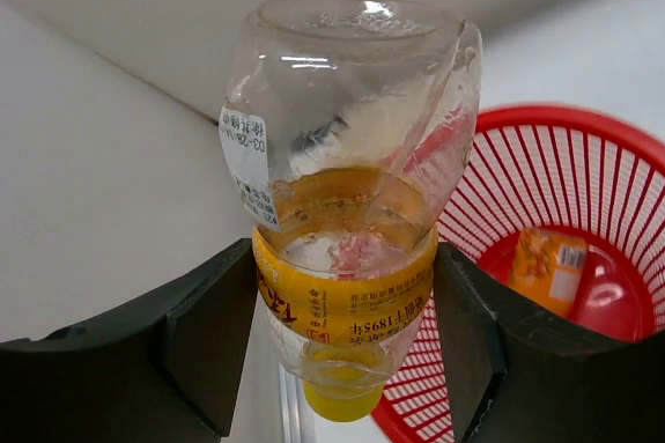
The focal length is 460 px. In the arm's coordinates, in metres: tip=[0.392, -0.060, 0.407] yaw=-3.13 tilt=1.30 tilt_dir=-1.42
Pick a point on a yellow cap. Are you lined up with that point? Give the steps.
Yellow cap: pixel (340, 399)
Going straight down, the gripper lands at: (345, 250)
Offset right in the image: about -0.012 m
Offset up in the image: about -0.046 m
Image right, in the arm's axes = (cos(yaw), sin(yaw)) = (cos(-3.13), sin(-3.13)) = (-1.000, -0.012)
Image up, in the arm's axes = (-sin(yaw), cos(yaw)) = (0.012, -1.000)
Move = offset right * image right + offset up * image up = -0.012 * (-1.000, -0.012) + (-0.046) * (0.012, -1.000) = (0.011, 0.046) m
New position = tip + move = (0.392, -0.060) + (0.011, 0.046) = (0.403, -0.014) m
Length of the move = sqrt(0.011^2 + 0.046^2) = 0.047 m
Lined up (within 0.02 m)? 0.047 >= 0.02, so no
